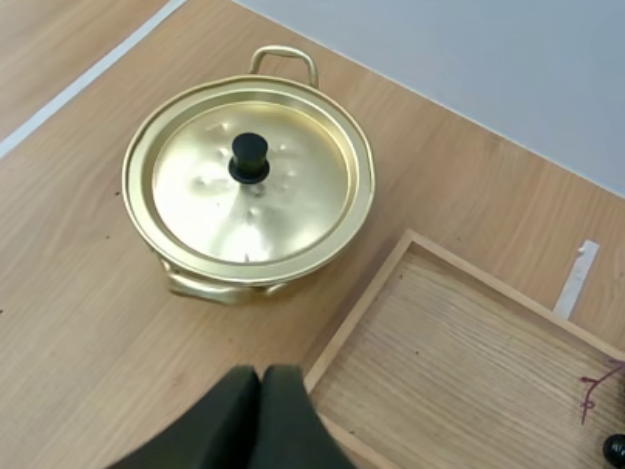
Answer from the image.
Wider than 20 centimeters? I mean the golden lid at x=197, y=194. no
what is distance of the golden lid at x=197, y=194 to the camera approximately 392 millimeters
